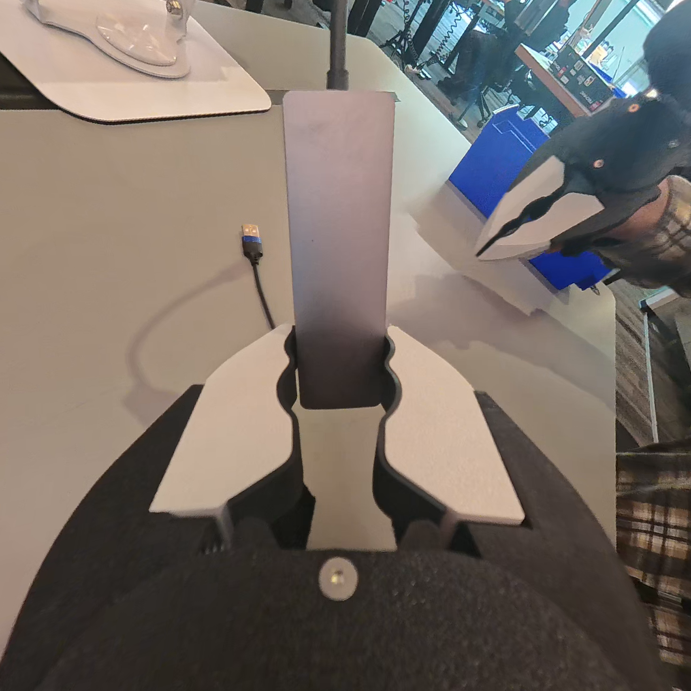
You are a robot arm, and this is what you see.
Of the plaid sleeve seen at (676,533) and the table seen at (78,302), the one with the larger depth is the plaid sleeve.
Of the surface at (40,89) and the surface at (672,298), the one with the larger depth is the surface at (672,298).
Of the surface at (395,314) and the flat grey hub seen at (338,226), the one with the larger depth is the surface at (395,314).
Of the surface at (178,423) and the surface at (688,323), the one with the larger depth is the surface at (688,323).
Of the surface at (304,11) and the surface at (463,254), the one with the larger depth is the surface at (304,11).
